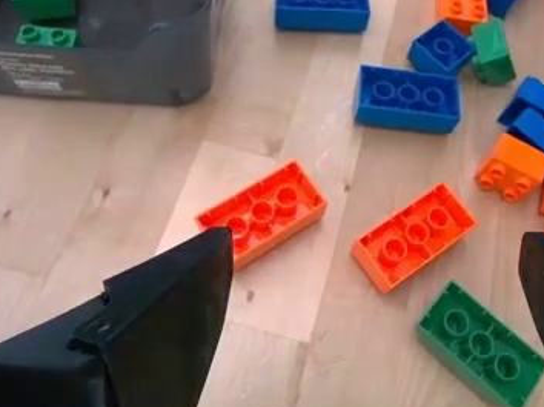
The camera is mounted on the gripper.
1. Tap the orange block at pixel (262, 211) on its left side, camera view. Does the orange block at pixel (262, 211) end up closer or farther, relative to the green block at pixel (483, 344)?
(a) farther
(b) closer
b
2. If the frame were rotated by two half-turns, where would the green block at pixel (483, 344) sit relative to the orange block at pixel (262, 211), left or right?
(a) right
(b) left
a
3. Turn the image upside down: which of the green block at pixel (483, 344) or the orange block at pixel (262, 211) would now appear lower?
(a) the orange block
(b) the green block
a
